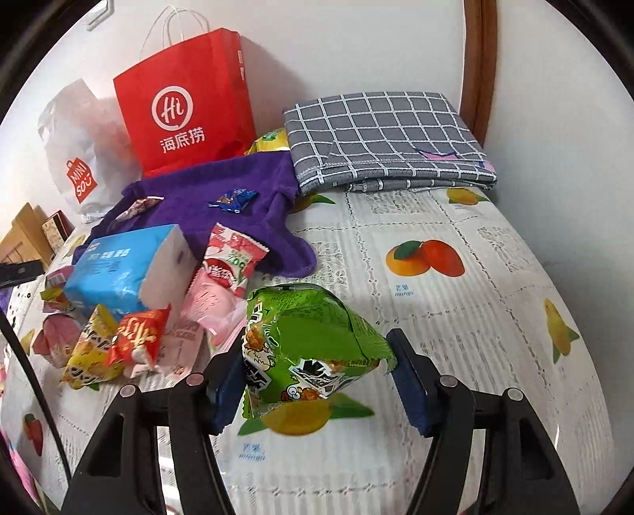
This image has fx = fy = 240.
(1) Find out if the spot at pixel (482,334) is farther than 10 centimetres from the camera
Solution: Yes.
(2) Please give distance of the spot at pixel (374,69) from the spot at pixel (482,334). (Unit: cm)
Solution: 48.2 centimetres.
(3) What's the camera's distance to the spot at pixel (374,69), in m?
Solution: 0.352 metres.
